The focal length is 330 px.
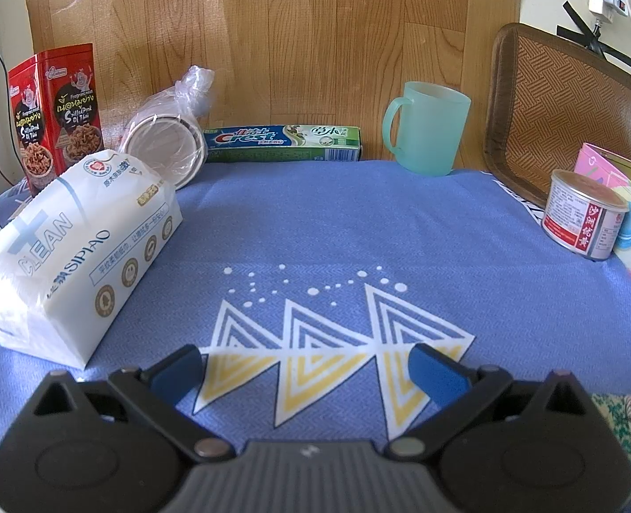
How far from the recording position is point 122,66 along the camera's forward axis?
0.37 metres

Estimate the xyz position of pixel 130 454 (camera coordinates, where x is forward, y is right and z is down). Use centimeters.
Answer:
(4.9, -3.7, 3.9)

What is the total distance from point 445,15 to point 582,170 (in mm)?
263

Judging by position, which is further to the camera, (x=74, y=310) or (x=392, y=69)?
(x=392, y=69)

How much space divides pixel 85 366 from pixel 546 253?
321 millimetres

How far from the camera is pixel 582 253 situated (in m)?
0.22

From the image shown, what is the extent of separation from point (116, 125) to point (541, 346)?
1.877 feet

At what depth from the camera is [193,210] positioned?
0.27m

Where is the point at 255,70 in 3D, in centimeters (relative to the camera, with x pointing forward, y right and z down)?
(38.7, -7.9, -25.1)

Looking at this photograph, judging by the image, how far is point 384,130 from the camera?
1.132 ft

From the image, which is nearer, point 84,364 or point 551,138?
point 84,364

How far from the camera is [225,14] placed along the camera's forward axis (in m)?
0.34

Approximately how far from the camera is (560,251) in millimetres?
221

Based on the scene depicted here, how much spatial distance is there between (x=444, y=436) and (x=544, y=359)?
0.410 feet

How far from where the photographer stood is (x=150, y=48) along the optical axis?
35.8 centimetres

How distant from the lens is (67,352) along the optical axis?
0.397ft

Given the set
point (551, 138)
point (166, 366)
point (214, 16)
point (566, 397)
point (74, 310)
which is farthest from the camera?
point (551, 138)

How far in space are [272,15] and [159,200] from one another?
0.31 meters

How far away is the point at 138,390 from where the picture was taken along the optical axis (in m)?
0.07

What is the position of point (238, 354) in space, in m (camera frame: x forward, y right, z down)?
(0.147, -0.036, 0.046)

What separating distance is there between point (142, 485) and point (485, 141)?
495mm

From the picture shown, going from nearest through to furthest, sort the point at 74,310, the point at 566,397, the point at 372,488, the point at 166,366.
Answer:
the point at 372,488 → the point at 566,397 → the point at 166,366 → the point at 74,310

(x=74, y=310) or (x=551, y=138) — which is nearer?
(x=74, y=310)
